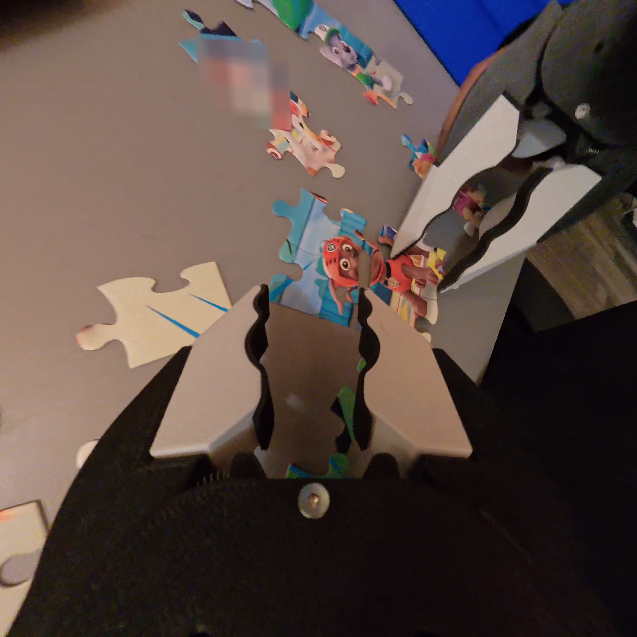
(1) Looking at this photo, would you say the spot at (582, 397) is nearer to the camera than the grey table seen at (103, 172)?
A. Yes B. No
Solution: B.
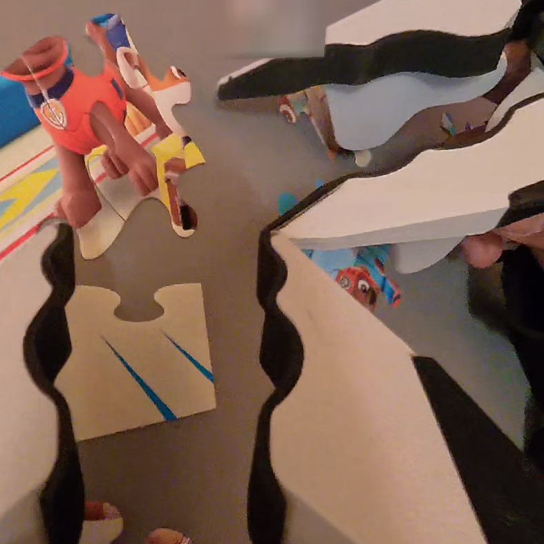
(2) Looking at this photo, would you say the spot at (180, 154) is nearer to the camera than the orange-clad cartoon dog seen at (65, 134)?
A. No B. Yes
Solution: A.
